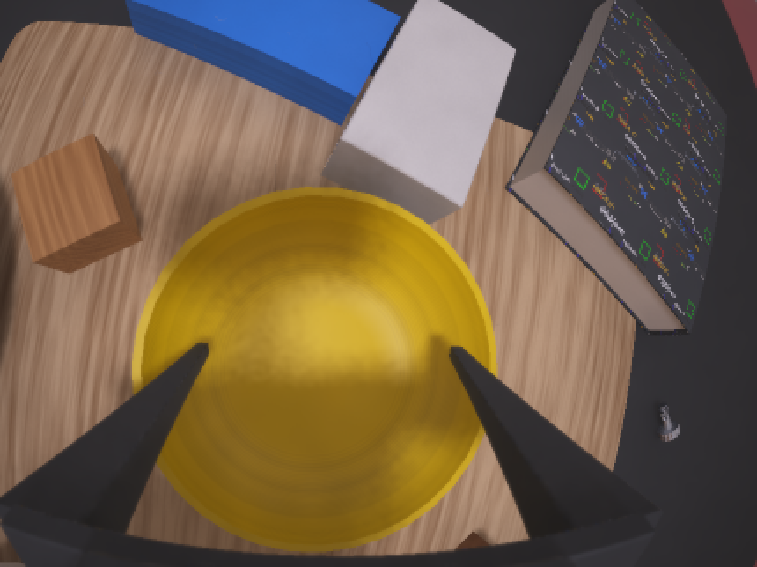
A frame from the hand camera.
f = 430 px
Question: Give the horizontal offset in the image from the fingertips to the block @ (74, 206).
1: left 0.082 m
2: right 0.082 m
Answer: 1

Question: The book — how much sideways and how much up or down to line up?
1: left 0.151 m, then down 0.066 m
2: right 0.151 m, then up 0.066 m
3: left 0.151 m, then up 0.066 m
4: right 0.151 m, then down 0.066 m
Answer: 2

Question: Relative to the gripper, how far over to the left or right is the bowl @ (317, 368)?
Answer: left 0.005 m

Question: Relative to the hand, does the block @ (425, 113) fall on the left or right?
1: right
2: left
Answer: 1

